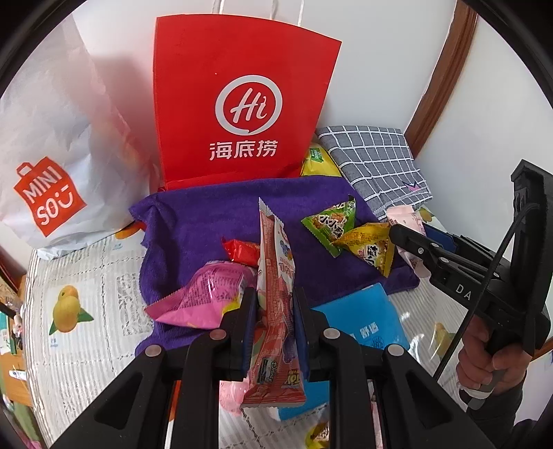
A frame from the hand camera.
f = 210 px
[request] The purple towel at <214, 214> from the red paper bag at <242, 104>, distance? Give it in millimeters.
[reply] 160 mm.
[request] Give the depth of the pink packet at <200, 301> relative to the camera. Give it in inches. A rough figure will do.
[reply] 7 in.
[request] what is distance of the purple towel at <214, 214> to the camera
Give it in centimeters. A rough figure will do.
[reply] 30 cm.
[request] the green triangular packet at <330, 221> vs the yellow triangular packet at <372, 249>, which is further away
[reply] The green triangular packet.
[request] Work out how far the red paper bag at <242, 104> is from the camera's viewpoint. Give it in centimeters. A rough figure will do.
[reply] 22 cm.
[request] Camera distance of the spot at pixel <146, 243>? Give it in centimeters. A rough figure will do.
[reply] 21 cm.
